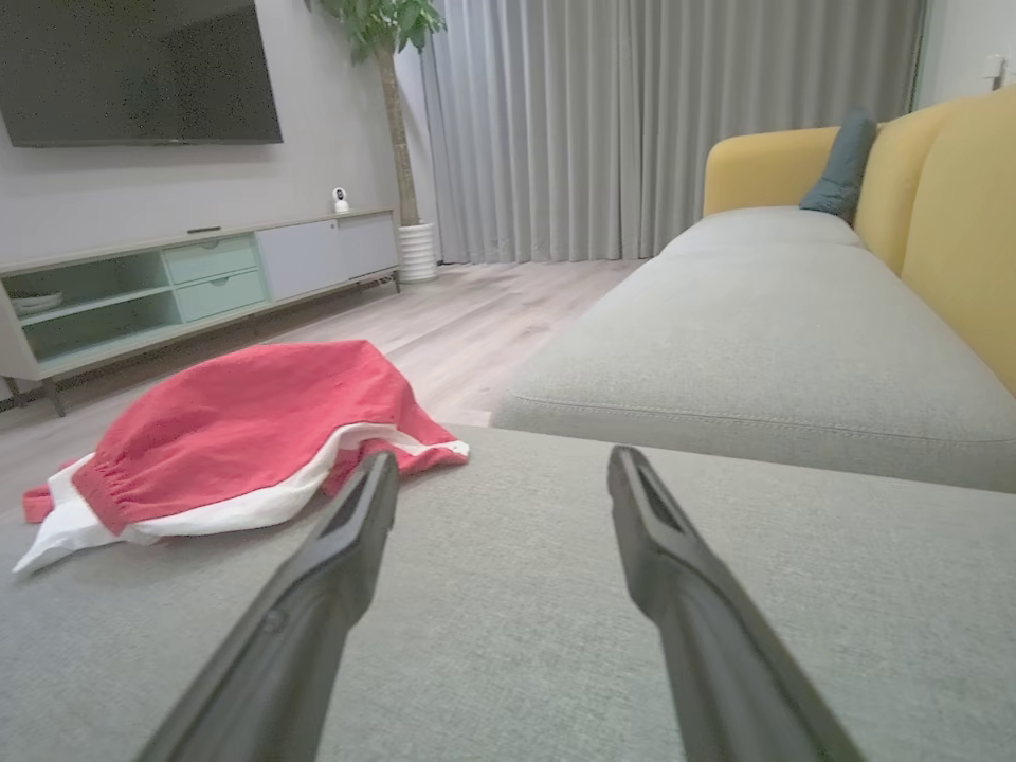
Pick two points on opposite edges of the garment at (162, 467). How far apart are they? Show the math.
True size ~ 32.6 cm
Edge pixels: (24, 511), (412, 388)
Size in the image = sqrt((412 - 24)**2 + (511 - 388)**2) = 407 px
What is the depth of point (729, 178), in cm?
243.6
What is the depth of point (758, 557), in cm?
26.1
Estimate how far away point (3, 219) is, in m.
1.787
